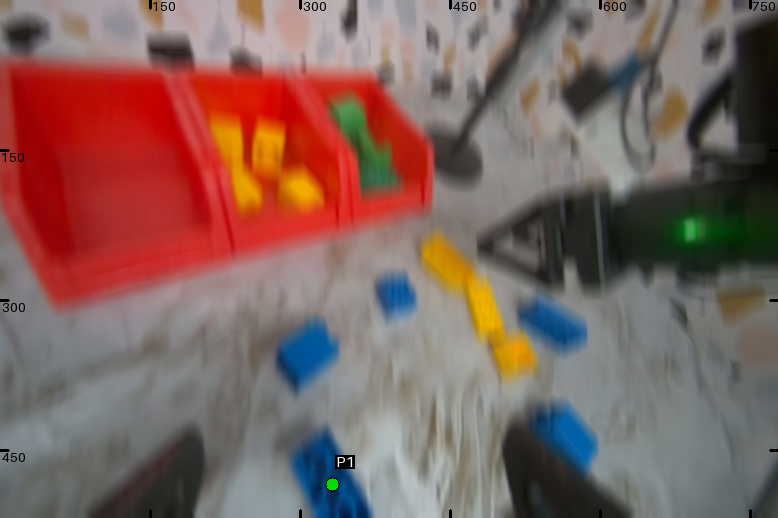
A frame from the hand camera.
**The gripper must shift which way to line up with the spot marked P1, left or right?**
left

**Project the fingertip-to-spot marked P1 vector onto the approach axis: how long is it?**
6.3 cm

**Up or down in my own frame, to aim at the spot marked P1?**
down

